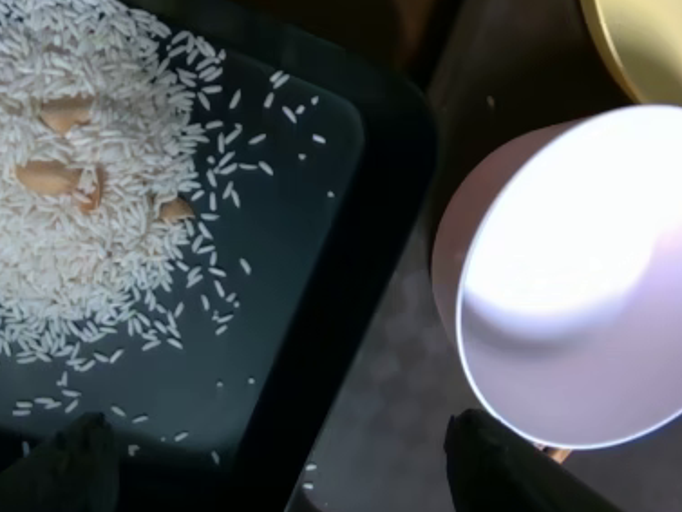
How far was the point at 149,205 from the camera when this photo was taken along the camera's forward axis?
0.191m

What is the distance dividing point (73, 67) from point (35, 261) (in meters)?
0.064

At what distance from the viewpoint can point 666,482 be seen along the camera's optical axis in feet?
1.010

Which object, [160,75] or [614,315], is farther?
[614,315]

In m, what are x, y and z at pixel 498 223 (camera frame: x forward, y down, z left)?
(0.231, -0.013, -0.059)

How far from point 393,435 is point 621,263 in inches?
4.59

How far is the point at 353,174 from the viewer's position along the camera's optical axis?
0.213m

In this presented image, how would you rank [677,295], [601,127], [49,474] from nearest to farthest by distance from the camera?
1. [49,474]
2. [601,127]
3. [677,295]

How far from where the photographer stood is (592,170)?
9.03 inches

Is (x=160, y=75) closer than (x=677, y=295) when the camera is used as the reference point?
Yes

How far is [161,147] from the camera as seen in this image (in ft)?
0.614

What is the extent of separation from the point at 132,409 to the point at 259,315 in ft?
0.195

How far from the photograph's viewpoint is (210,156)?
197 mm

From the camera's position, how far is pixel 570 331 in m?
0.254

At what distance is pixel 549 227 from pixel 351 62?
0.372 ft

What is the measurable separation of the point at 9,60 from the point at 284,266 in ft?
0.371

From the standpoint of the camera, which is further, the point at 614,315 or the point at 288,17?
the point at 614,315

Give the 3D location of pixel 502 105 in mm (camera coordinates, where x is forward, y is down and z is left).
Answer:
(222, -56, -59)

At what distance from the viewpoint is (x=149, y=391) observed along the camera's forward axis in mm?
215

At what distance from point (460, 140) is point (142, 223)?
0.389ft

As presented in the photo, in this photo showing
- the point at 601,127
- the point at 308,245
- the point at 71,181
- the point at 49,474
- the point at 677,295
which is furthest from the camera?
the point at 677,295

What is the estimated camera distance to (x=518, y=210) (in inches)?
9.13

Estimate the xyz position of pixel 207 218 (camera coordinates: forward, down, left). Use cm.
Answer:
(20.2, -1.3, 4.7)
